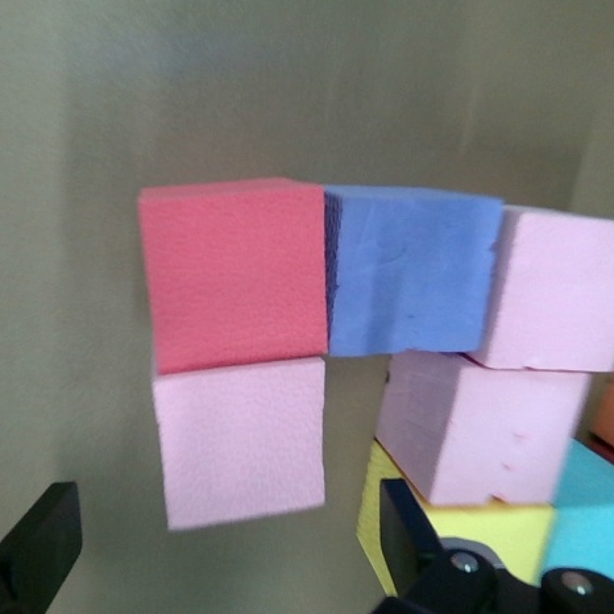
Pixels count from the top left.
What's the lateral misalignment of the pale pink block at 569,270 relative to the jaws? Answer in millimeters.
right 125 millimeters
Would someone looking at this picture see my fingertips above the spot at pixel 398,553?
yep
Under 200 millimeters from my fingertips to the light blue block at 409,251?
yep
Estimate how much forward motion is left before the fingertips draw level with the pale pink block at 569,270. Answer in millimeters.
approx. 32 millimeters
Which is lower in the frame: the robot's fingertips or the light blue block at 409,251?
the robot's fingertips
